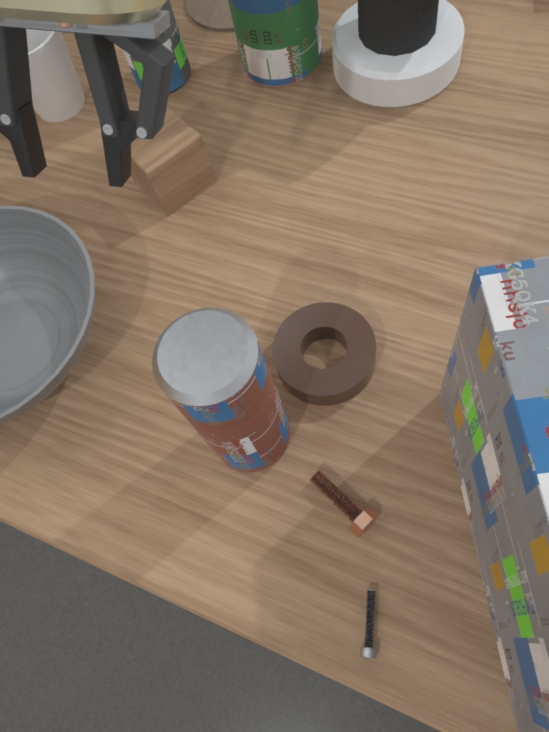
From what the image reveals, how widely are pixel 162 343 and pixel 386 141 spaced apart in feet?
1.009

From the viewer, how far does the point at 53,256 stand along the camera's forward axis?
461 millimetres

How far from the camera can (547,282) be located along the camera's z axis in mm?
253

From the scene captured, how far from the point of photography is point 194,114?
541 millimetres

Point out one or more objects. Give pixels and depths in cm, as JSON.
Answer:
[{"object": "can", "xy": [223, 387], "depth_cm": 27.6}]

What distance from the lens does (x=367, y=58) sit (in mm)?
489

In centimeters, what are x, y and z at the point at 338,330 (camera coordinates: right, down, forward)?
(4.4, -2.4, 40.8)

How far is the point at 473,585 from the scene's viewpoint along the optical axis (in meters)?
0.348

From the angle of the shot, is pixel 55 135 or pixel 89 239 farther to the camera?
pixel 55 135

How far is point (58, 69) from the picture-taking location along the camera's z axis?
519mm

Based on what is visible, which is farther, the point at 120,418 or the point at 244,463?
the point at 120,418

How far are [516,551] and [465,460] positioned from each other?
8.7 cm

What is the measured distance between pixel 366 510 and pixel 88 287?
9.77 inches

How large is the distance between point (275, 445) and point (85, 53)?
9.11 inches

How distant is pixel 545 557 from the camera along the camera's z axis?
225mm

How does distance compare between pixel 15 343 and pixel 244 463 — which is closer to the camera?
pixel 244 463

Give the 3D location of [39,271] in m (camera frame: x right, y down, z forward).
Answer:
(-0.187, -0.075, 0.473)

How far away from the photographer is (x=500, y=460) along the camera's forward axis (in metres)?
0.267
